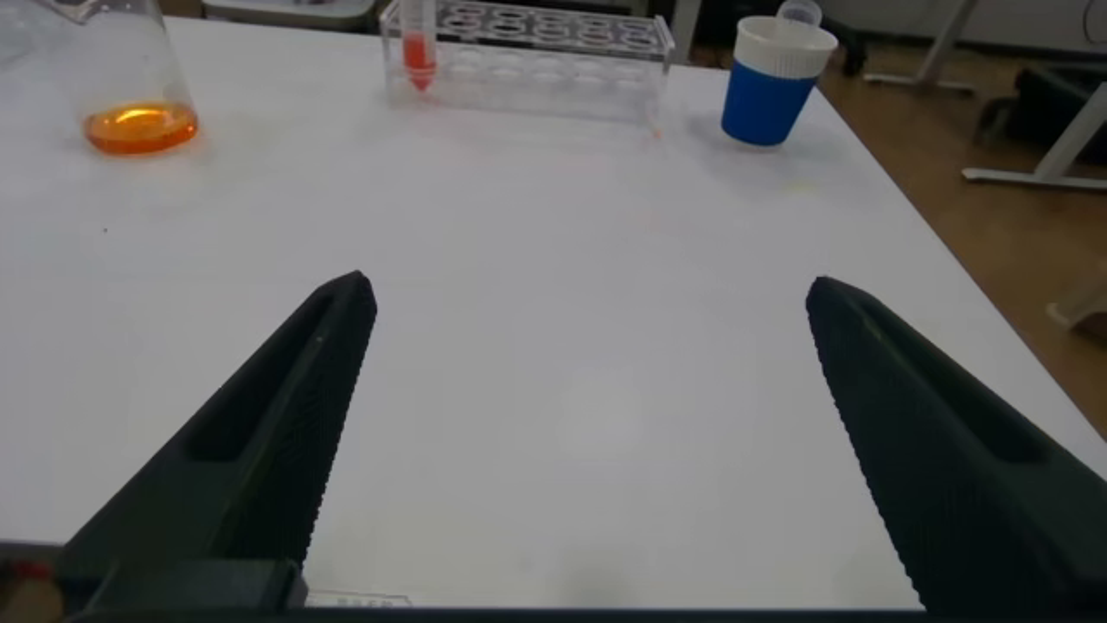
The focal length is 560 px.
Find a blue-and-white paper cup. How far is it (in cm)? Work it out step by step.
Pixel: (782, 45)
Edges: (731, 74), (810, 88)
Apparent size = sqrt((810 - 731)^2 + (88 - 74)^2) = 80 px
Actual size ≈ 6.2 cm
Depth = focal length * actual size / apparent size = 560 * 6.2 / 80 = 43.4 cm
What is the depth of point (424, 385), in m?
0.284
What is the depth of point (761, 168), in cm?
47.3
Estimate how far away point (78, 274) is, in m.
0.317
